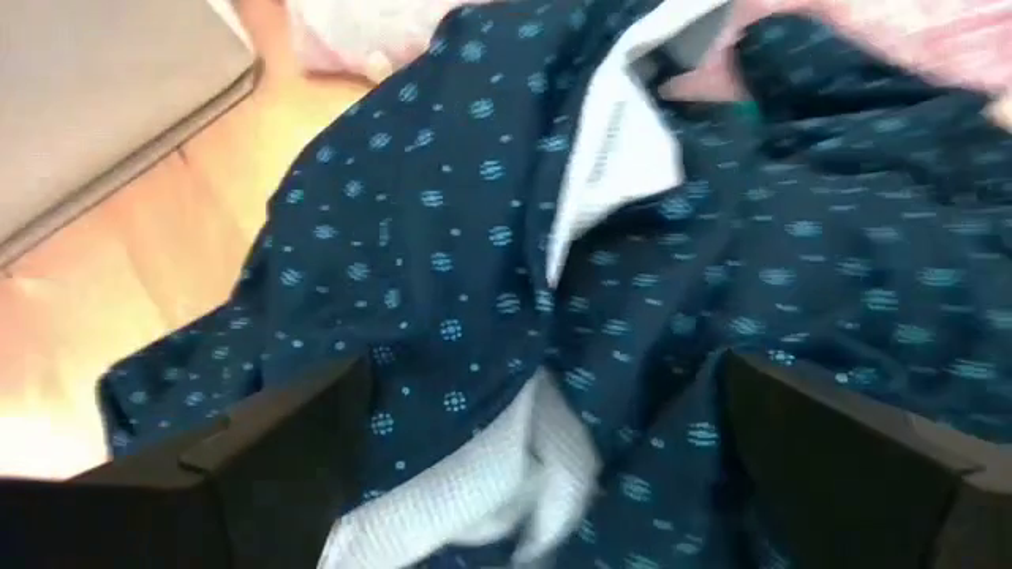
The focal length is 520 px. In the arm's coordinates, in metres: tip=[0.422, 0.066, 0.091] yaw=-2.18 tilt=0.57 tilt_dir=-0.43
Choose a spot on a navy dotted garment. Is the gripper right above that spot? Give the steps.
Navy dotted garment: pixel (816, 258)
Going straight down, the gripper lands at: (549, 374)
Offset right in the picture ≈ 0.062 m
Offset up in the picture ≈ 0.027 m
Picture right, in the arm's axes = (cos(yaw), sin(yaw)) = (cos(-2.18), sin(-2.18)) = (-0.572, -0.820)
Picture up, in the arm's axes = (-sin(yaw), cos(yaw)) = (0.820, -0.572)
Move = offset right · picture right + offset up · picture up = 0.062 · (-0.572, -0.820) + 0.027 · (0.820, -0.572) = (-0.013, -0.066) m
Target = tip + move = (0.422, 0.066) + (-0.013, -0.066) = (0.409, 0.000) m
Length of the move = √((-0.013)² + (-0.066)²) = 0.067 m
Lined up (within 0.02 m)? 0.067 ≥ 0.02, so no
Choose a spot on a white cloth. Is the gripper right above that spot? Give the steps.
White cloth: pixel (511, 484)
Going straight down, the gripper lands at: (549, 374)
Offset right in the picture ≈ -0.008 m
Offset up in the picture ≈ -0.023 m
Picture right, in the arm's axes = (cos(yaw), sin(yaw)) = (cos(-2.18), sin(-2.18)) = (-0.572, -0.820)
Picture up, in the arm's axes = (-sin(yaw), cos(yaw)) = (0.820, -0.572)
Move = offset right · picture right + offset up · picture up = -0.008 · (-0.572, -0.820) + (-0.023) · (0.820, -0.572) = (-0.014, 0.020) m
Target = tip + move = (0.422, 0.066) + (-0.014, 0.020) = (0.408, 0.086) m
Length of the move = √((-0.014)² + 0.020²) = 0.024 m
Lined up (within 0.02 m)? 0.024 ≥ 0.02, so no
